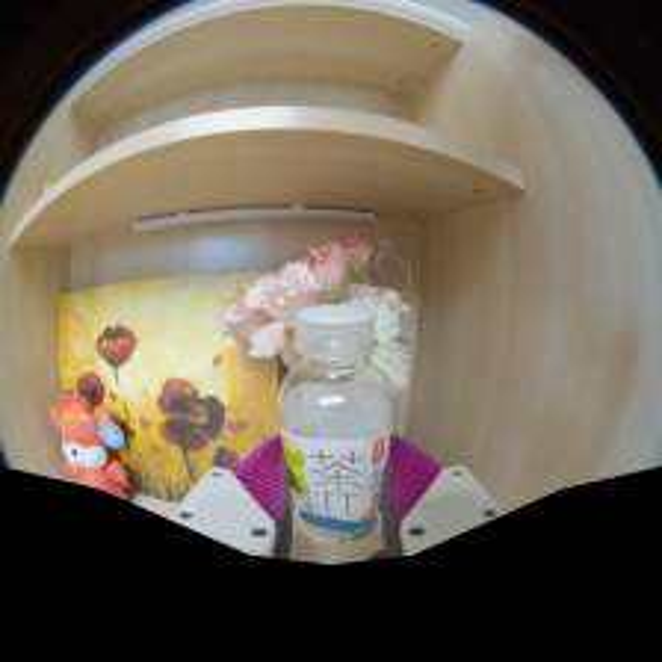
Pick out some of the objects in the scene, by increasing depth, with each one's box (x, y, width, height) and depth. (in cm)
- pink artificial flower bouquet: [219, 236, 192, 154], 22.4 cm
- yellow flower painting: [59, 272, 219, 230], 33.5 cm

